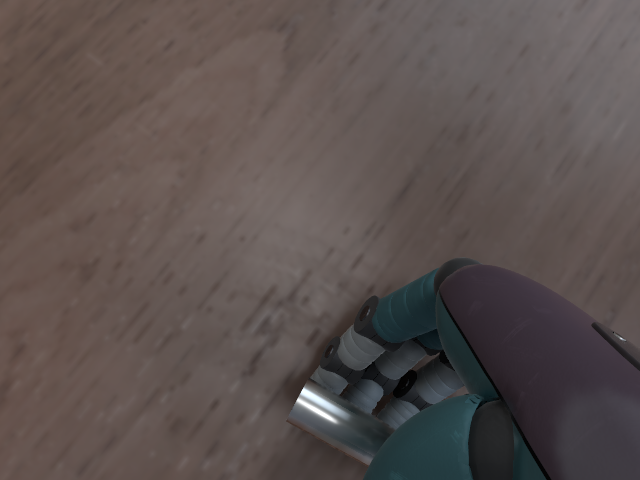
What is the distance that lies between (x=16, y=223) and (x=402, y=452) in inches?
8.23

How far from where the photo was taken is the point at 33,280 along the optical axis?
221mm

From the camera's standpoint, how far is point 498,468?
85 millimetres

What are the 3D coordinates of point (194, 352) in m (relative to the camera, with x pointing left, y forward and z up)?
(0.058, 0.222, -0.052)

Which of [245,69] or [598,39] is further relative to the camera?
[598,39]

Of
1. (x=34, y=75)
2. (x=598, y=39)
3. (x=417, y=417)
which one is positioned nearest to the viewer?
(x=417, y=417)

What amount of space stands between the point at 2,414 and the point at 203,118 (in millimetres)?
162

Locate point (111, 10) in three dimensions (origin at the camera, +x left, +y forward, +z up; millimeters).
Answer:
(106, 245, 117)

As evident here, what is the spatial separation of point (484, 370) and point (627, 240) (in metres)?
0.197

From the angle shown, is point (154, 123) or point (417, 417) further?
point (154, 123)

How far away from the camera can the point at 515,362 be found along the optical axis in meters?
0.094

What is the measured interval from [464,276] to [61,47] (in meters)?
0.227

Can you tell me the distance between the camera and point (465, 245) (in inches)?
9.49

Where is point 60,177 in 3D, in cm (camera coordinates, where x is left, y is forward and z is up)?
(12.4, 22.9, 3.0)

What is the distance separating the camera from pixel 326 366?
0.187m

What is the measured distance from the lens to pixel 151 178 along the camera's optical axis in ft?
0.764

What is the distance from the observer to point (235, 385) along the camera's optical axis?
22.1cm

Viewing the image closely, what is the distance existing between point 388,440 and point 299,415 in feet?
0.211

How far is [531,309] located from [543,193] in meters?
0.165

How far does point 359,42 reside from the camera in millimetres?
254

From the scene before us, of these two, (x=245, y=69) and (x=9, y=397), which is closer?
(x=9, y=397)

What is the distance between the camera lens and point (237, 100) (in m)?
0.243

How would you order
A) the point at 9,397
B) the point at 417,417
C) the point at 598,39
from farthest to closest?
the point at 598,39 > the point at 9,397 > the point at 417,417
